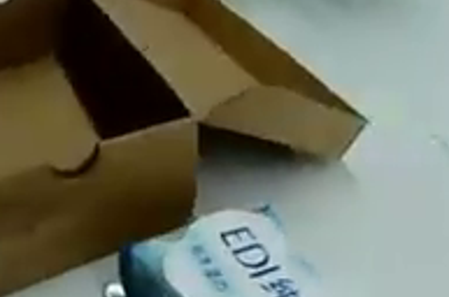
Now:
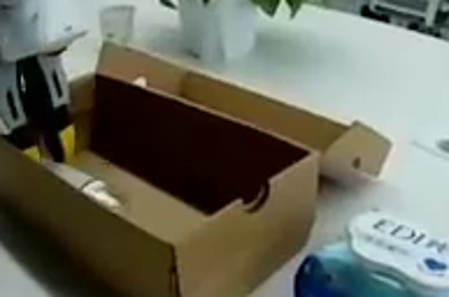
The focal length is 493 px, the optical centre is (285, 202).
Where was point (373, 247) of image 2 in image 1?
[190, 264]
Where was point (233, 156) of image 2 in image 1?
[141, 96]
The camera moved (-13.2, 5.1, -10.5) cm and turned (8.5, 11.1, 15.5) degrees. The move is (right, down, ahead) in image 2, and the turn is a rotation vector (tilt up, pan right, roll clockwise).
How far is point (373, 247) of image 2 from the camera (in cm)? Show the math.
Match in image 1: (190, 264)
Lens distortion: small
With the camera's turn undone = (190, 264) rotated by (-8.5, -11.1, -15.5) degrees = (114, 385)
Parallax in x = 114 - 373 = -259 px
Pixels from centre = 114 - 285 = -171 px
Depth = (focal length * move right - pixels from centre * move ahead) / parallax = (493 * (-13.2) - (-171) * (-10.5)) / (-259) = (-6507.6 - 1795.5) / (-259) = -8303.1 / (-259) = 32.1 cm
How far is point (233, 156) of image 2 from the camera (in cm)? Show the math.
Match in image 1: (141, 96)
Lens distortion: too large to triangulate
Estimated depth: about 42.1 cm
